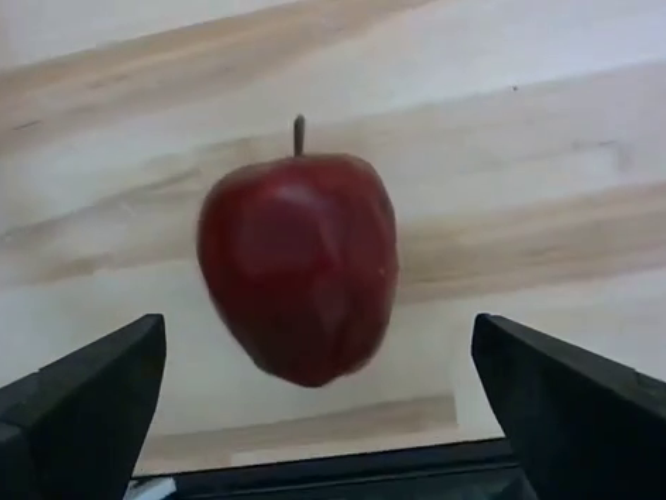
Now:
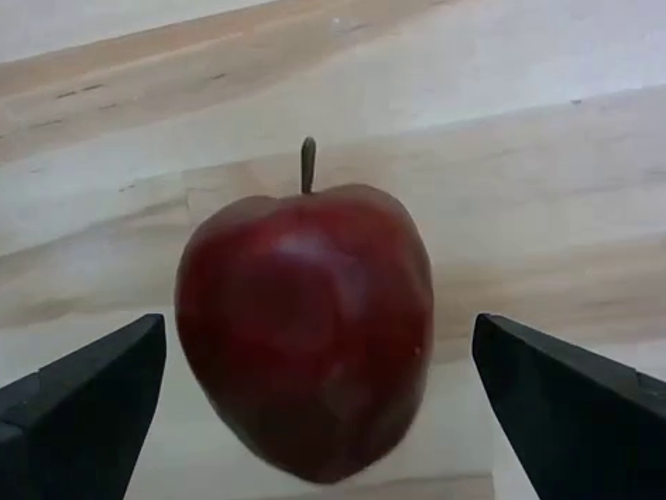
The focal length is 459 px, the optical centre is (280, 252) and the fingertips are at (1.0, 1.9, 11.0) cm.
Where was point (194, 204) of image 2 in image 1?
[205, 172]
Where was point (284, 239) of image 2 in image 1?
[281, 188]
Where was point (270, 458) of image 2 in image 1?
[270, 368]
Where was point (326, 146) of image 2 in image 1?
[316, 123]
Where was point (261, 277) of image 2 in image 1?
[265, 219]
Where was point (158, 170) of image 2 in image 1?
[173, 147]
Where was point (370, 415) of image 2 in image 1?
[346, 326]
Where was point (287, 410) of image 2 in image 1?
[285, 323]
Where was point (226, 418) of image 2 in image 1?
[239, 337]
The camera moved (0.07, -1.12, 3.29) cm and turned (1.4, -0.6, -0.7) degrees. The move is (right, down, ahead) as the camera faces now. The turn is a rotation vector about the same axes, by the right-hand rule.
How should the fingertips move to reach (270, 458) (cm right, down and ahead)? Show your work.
Match in image 1: (270, 368)
Lens distortion: small
Corrected for the turn = (270, 368) rotated by (-1.4, 0.6, 0.7) degrees = (273, 380)
Shift in y = 380 − 458 = -78 px
Pixels from centre = 380 − 252 = 128 px
Depth = (focal length × move down − pixels from centre × move ahead) ÷ shift = (459 × (-1.12) − 128 × 3.29) ÷ (-78) = (-514.08 − 421.12) ÷ (-78) = -935.2 ÷ (-78) = 12.0 cm
Right of the camera = (x − centre x) × depth ÷ focal length = (270 − 280) × 12.0 ÷ 459 = -0.3 cm
Down from the camera = (y − centre y) × depth ÷ focal length = (458 − 252) × 12.0 ÷ 459 = 5.4 cm
From the fingertips = (right, down, depth) − fingertips = (-0.3, 5.4, 12.0) − (1.0, 1.9, 11.0) = (-1.3, 3.5, 1.0) cm
Would the fingertips close on that exact spot? no
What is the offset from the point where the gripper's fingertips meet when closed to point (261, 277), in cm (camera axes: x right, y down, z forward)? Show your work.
Match in image 1: (265, 219)
Lens distortion: small
Corrected for the turn = (265, 219) rotated by (-1.4, 0.6, 0.7) degrees = (270, 230)
Shift in y = 230 − 277 = -47 px
Pixels from centre = 230 − 252 = -22 px
Depth = (focal length × move down − pixels from centre × move ahead) ÷ shift = (459 × (-1.12) − (-22) × 3.29) ÷ (-47) = (-514.08 − (-72.38)) ÷ (-47) = -441.7 ÷ (-47) = 9.4 cm
Right of the camera = (x − centre x) × depth ÷ focal length = (261 − 280) × 9.4 ÷ 459 = -0.4 cm
Down from the camera = (y − centre y) × depth ÷ focal length = (277 − 252) × 9.4 ÷ 459 = 0.5 cm
From the fingertips = (right, down, depth) − fingertips = (-0.4, 0.5, 9.4) − (1.0, 1.9, 11.0) = (-1.4, -1.4, -1.6) cm
Would the fingertips close on that exact spot? no
